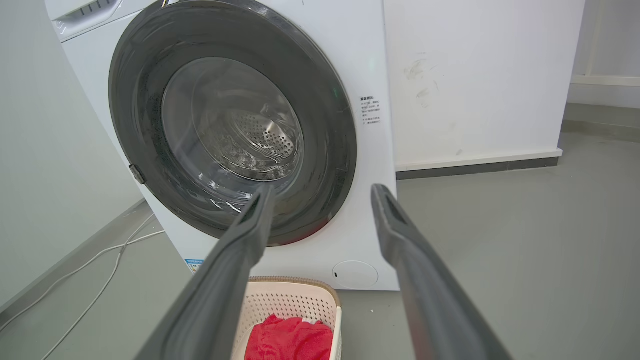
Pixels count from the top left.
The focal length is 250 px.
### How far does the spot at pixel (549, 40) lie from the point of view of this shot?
78.5 cm

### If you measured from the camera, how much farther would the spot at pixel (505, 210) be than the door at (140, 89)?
37.9 cm

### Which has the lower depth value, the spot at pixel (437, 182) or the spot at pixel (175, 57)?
the spot at pixel (175, 57)

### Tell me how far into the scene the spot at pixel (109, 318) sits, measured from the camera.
78.0 cm

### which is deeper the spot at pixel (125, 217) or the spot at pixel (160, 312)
the spot at pixel (125, 217)

